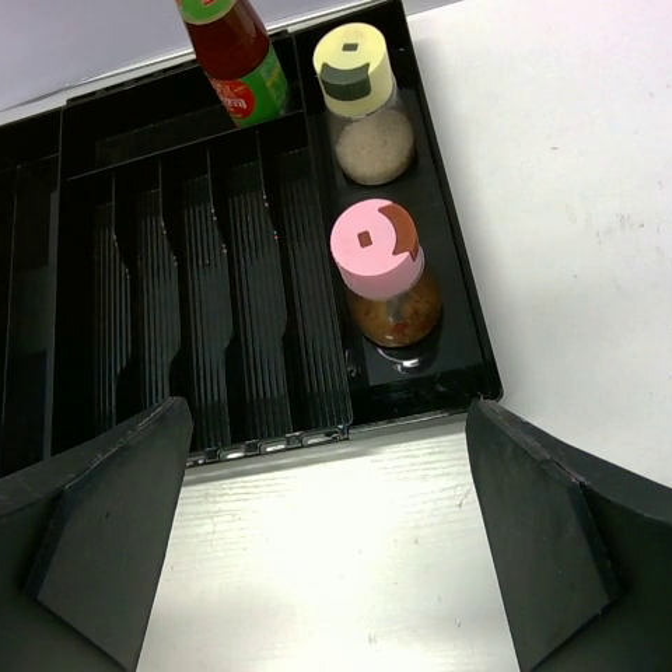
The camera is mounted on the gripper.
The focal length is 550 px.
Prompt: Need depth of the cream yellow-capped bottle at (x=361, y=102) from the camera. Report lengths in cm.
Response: Close to 35.2 cm.

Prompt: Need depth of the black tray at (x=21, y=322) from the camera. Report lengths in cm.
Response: Close to 46.9 cm.

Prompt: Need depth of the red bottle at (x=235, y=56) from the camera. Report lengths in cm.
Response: Close to 37.4 cm.

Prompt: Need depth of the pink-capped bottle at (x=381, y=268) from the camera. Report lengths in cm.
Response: Close to 29.2 cm.

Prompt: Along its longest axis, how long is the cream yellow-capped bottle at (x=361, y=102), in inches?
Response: It measures roughly 4.4 in.

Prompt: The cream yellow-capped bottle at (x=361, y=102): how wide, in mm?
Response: 47 mm or so.

